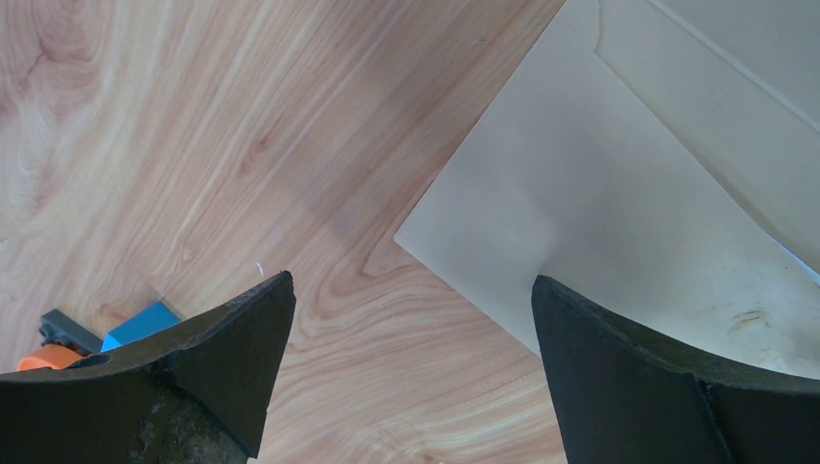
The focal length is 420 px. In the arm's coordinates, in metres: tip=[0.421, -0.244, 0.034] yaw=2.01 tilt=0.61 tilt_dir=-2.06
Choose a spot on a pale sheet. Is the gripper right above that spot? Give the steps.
Pale sheet: pixel (571, 197)
Spot straight below the gripper: (431, 264)
Offset right in the picture ≈ 0.047 m
Offset up in the picture ≈ 0.034 m
Picture right, in the arm's axes = (cos(yaw), sin(yaw)) = (cos(2.01), sin(2.01)) = (-0.425, 0.905)
Picture up, in the arm's axes = (-sin(yaw), cos(yaw)) = (-0.905, -0.425)
Move = offset right × picture right + offset up × picture up = 0.047 × (-0.425, 0.905) + 0.034 × (-0.905, -0.425) = (-0.051, 0.028) m
New position = tip + move = (0.421, -0.244) + (-0.051, 0.028) = (0.370, -0.216) m
Length of the move = √((-0.051)² + 0.028²) = 0.058 m
Lined up (within 0.02 m)? 0.058 ≥ 0.02, so no
